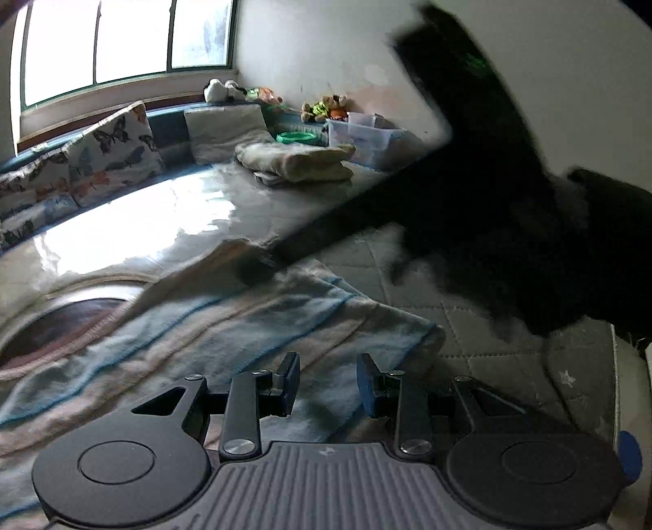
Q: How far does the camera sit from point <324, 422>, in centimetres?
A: 16.3cm.
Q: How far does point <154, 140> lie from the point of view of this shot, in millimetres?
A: 1519mm.
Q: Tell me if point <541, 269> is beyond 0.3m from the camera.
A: No.
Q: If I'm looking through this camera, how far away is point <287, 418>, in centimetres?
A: 16.5cm.
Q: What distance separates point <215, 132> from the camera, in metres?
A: 1.735m.
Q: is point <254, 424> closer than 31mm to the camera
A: No.
